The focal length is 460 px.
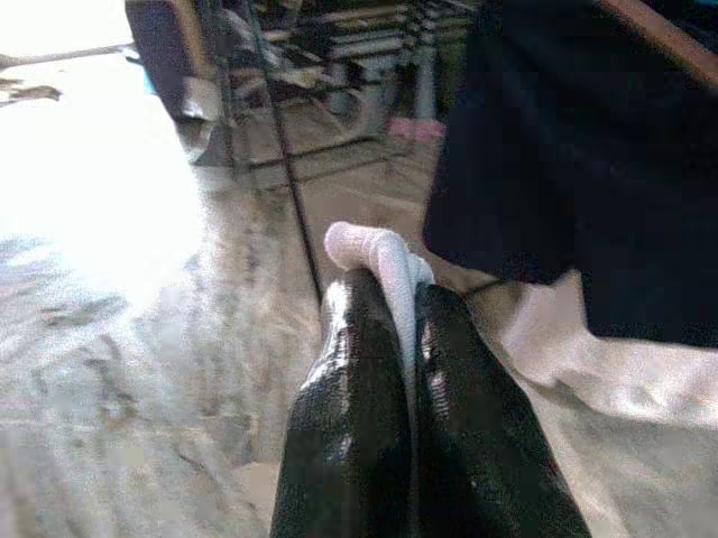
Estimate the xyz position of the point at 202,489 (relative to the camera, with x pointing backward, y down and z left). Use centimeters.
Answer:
(-73.7, 35.9, 26.5)

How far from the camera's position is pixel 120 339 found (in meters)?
0.946

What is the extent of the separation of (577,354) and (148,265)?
3.146ft

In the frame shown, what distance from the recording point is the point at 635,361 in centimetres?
66.0

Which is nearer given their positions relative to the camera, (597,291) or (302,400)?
(302,400)

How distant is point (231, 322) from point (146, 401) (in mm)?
225

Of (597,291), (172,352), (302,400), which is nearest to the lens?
(302,400)

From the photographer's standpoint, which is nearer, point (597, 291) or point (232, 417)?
point (597, 291)

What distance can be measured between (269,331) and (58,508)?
1.474ft

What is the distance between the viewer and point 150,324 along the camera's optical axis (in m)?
0.974

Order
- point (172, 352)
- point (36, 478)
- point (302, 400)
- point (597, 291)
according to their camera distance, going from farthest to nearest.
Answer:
point (172, 352)
point (36, 478)
point (597, 291)
point (302, 400)

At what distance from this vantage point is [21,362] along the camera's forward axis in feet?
2.961

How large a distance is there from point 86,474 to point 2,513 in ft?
0.388

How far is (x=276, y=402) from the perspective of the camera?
847 millimetres

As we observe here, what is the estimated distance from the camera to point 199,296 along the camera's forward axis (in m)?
1.035

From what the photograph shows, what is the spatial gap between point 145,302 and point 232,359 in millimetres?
274

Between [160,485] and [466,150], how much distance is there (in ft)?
2.310

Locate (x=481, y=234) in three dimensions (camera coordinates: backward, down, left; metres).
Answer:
(-0.494, -0.036, -0.126)

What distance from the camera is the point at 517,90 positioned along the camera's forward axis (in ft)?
1.254

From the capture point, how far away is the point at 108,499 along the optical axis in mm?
725

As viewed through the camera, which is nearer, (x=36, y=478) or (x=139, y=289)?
(x=36, y=478)

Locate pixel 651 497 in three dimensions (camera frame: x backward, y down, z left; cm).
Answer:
(-73.7, 37.0, -46.2)

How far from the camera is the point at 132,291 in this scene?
1042mm
